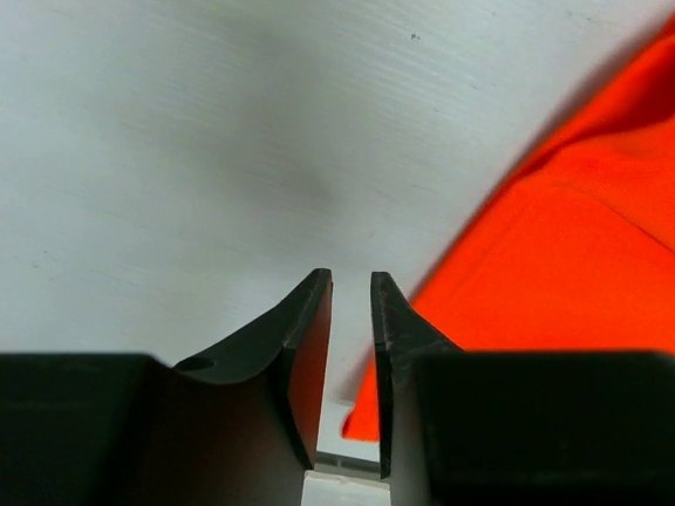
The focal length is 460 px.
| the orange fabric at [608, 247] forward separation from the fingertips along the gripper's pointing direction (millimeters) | 43 |
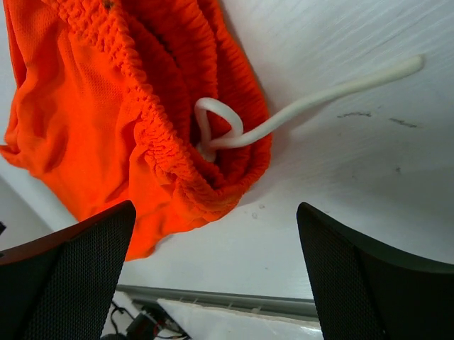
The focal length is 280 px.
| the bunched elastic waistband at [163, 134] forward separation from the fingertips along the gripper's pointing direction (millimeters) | 23 |
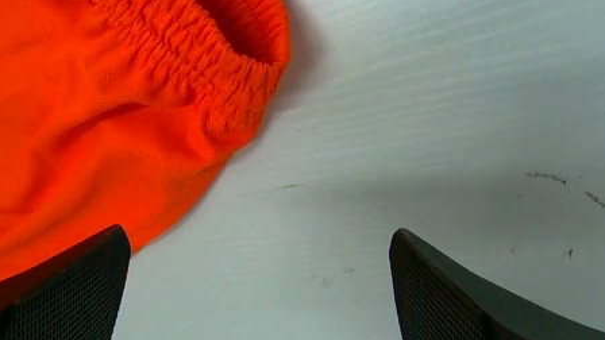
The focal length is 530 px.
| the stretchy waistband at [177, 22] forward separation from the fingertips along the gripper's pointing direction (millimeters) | 98 |
